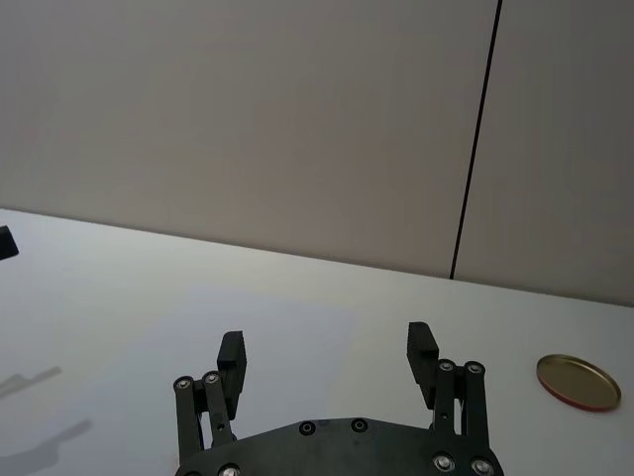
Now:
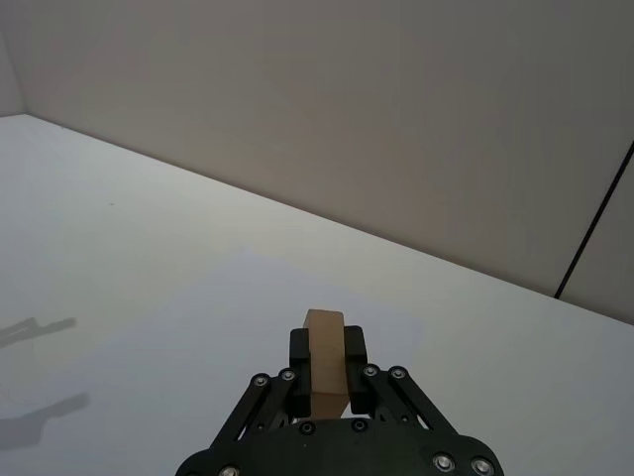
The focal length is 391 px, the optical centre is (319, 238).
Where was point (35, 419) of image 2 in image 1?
[48, 447]
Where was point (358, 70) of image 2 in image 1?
[266, 127]
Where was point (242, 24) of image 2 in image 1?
[162, 99]
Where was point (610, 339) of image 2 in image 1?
[489, 299]
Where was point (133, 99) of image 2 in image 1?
[64, 173]
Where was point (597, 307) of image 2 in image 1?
[479, 279]
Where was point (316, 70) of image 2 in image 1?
[232, 130]
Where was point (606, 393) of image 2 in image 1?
[487, 335]
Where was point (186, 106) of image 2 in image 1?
[118, 173]
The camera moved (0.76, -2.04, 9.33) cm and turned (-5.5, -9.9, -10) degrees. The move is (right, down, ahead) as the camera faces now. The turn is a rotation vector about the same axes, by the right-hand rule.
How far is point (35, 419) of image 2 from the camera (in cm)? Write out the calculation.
In image 1: (48, 447)
Lens distortion: small
Corrected for the turn = (48, 447) rotated by (5.5, 9.9, 10) degrees = (122, 346)
Shift in x = 122 − 35 = 87 px
Pixels from centre = 122 − 319 = -197 px
Depth = (focal length × move right − pixels from centre × move ahead) / shift = (391 × 0.76 − (-197) × 9.33) / 87 = (297.16 − (-1838.01)) / 87 = 2135.17 / 87 = 24.5 cm
